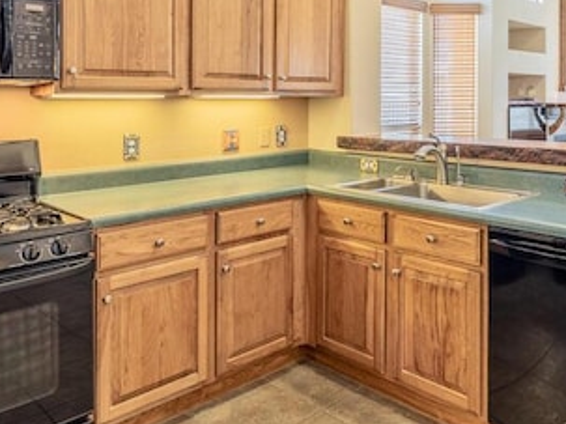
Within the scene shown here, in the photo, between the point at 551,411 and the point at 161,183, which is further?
the point at 161,183

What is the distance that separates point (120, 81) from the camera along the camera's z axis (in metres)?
2.74

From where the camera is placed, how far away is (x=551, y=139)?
5970 millimetres

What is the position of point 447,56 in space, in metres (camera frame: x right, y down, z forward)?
(1.55, -1.45, 5.45)

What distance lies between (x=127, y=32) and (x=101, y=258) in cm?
101

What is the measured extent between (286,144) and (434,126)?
2.10 metres

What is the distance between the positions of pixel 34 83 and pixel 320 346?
1.83 metres

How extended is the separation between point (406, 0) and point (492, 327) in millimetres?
3674

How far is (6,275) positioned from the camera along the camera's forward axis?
2.18 m

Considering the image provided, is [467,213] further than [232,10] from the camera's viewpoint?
No

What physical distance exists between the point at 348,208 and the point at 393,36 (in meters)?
2.72

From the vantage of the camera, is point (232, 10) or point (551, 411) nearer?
point (551, 411)

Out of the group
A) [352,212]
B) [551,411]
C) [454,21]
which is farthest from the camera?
[454,21]

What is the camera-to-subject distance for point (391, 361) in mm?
2791

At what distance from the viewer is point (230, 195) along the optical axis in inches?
113

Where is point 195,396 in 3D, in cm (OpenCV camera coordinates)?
(-39, 84, 291)

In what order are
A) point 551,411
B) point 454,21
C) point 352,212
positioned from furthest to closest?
point 454,21 → point 352,212 → point 551,411

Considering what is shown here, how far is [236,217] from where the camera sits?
9.38 feet

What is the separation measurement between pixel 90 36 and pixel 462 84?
379 centimetres

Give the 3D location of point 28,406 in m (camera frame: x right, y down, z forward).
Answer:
(-0.87, 0.67, 2.29)

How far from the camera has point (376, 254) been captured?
2803 millimetres

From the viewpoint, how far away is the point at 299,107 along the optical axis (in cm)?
396

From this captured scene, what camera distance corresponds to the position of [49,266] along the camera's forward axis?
89.3 inches
